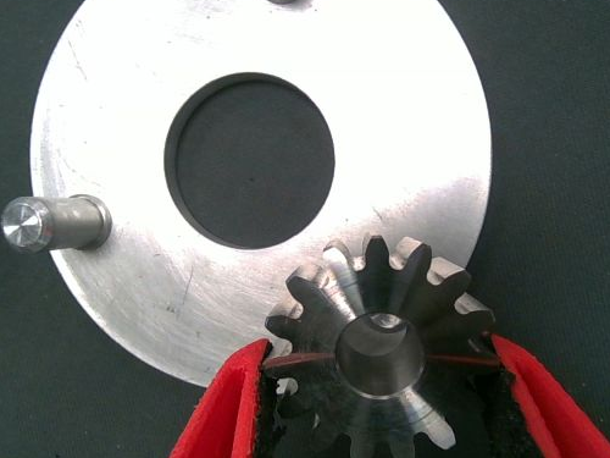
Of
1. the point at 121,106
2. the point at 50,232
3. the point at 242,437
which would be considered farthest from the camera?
the point at 121,106

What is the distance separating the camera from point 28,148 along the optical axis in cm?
15.3

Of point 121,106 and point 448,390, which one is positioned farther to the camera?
point 121,106

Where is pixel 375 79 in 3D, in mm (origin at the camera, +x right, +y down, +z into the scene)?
(19, -40, 128)

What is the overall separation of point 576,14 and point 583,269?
7.0 cm

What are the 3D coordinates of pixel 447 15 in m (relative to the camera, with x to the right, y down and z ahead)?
(0.038, -0.057, 0.125)

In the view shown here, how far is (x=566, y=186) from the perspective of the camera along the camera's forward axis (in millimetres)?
126

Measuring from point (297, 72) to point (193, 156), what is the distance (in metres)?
0.040

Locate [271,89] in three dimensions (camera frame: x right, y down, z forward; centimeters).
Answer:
(-1.0, -4.0, 13.8)

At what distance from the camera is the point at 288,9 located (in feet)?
0.429

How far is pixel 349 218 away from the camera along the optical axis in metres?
0.129

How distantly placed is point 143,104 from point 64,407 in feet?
0.326

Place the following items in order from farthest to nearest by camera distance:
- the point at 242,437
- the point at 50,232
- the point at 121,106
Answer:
1. the point at 121,106
2. the point at 50,232
3. the point at 242,437

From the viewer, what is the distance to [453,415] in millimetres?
81

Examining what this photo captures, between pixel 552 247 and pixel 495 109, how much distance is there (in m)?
0.042

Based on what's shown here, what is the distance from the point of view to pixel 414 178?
126 mm

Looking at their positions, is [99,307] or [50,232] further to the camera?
[99,307]

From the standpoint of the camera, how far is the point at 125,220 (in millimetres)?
140

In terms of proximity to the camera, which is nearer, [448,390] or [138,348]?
[448,390]

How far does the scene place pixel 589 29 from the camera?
0.125 m

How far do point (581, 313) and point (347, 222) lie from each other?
0.071 m

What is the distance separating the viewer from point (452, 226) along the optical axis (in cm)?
12.5
